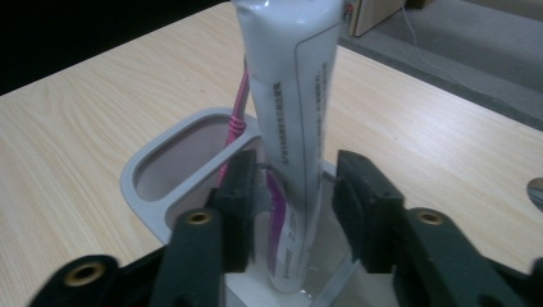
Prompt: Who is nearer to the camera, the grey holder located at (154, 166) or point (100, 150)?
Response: The grey holder located at (154, 166), it seems.

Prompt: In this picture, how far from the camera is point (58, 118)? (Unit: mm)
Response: Close to 324 mm.

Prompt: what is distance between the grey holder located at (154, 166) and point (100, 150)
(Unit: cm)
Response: Around 18.9 cm, point to point.

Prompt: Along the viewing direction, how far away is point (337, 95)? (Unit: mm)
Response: Estimated at 339 mm.

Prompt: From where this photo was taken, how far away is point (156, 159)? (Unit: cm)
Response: Roughly 14.7 cm from the viewpoint.

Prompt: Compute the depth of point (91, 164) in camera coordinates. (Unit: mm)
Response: 282 mm from the camera.

